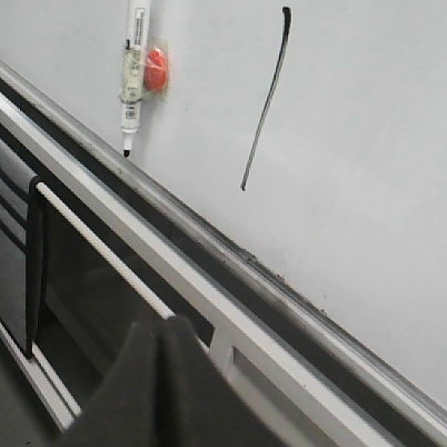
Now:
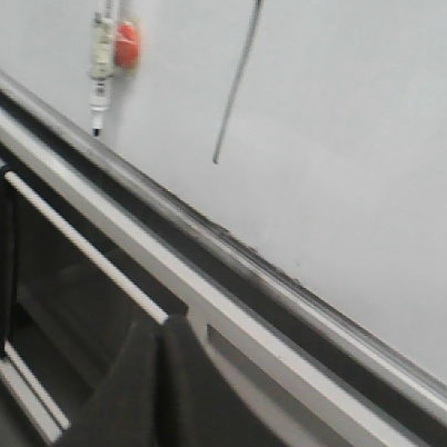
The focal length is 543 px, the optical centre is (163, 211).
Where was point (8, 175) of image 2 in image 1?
[39, 185]
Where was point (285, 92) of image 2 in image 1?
[314, 128]
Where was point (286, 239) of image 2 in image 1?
[313, 270]
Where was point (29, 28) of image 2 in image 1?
[61, 46]
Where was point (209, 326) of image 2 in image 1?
[234, 348]
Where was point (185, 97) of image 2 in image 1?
[214, 125]
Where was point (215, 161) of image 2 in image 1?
[242, 188]
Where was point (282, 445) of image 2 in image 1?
on the gripper
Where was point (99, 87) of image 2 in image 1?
[129, 110]
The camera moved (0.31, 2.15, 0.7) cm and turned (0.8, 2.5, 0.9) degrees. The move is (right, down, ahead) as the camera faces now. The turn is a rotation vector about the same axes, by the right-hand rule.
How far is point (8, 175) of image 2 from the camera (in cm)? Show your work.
Match in image 1: (39, 185)
Lens distortion: small
Corrected for the turn = (39, 185) rotated by (-0.8, -2.5, -0.9) degrees = (14, 195)
Shift in y = 195 - 175 = 20 px
Pixels from centre = 195 - 211 = -16 px
Depth = (focal length * move down - pixels from centre * move ahead) / shift = (543 * 2.15 - (-16) * 0.7) / 20 = (1167.45 - (-11.2)) / 20 = 1178.65 / 20 = 58.9 cm
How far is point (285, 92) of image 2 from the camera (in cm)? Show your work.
Match in image 1: (314, 128)
Lens distortion: small
Corrected for the turn = (314, 128) rotated by (-0.8, -2.5, -0.9) degrees = (287, 134)
Shift in y = 134 - 92 = 42 px
Pixels from centre = 134 - 211 = -77 px
Depth = (focal length * move down - pixels from centre * move ahead) / shift = (543 * 2.15 - (-77) * 0.7) / 42 = (1167.45 - (-53.9)) / 42 = 1221.35 / 42 = 29.1 cm
